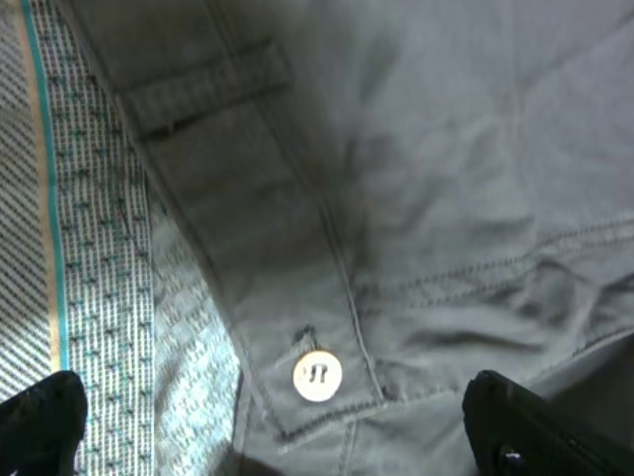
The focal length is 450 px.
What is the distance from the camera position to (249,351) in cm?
14.2

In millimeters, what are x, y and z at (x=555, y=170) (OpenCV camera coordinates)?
(97, -28, 192)

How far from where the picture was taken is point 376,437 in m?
0.163

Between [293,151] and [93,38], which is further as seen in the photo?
[293,151]

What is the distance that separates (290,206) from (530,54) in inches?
4.54

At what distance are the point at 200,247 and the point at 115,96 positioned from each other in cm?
4.9

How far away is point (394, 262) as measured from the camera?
163 millimetres

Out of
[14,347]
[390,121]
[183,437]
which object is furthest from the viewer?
[390,121]

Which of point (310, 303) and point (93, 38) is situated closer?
point (93, 38)

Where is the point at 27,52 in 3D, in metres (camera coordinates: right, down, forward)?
(-0.075, -0.048, 0.110)

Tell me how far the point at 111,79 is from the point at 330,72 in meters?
0.067

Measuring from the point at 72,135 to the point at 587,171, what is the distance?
7.82 inches

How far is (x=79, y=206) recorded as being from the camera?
4.66 inches

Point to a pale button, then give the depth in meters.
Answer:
(315, 378), 0.151 meters

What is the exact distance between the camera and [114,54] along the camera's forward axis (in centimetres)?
11.8

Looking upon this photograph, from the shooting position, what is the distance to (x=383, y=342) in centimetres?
16.2

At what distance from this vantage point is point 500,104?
17.6cm

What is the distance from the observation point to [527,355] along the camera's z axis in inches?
7.55
